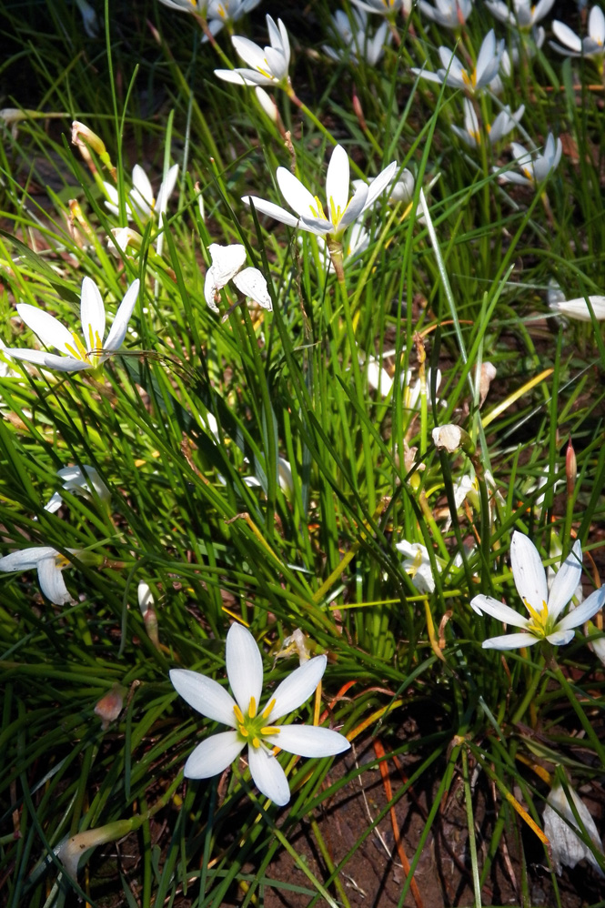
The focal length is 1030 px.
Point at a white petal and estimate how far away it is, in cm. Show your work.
Location: (244, 666)
Endpoints: (237, 624), (247, 714)
Apparent span = sqrt((247 - 237)**2 + (714 - 624)**2) = 91 px
Physical span ~ 2.5 cm
Depth = focal length * physical span / apparent span = 1030 * 2.5 / 91 = 28.3 cm
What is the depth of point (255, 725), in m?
0.285
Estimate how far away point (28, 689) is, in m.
0.343
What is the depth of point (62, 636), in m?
0.363
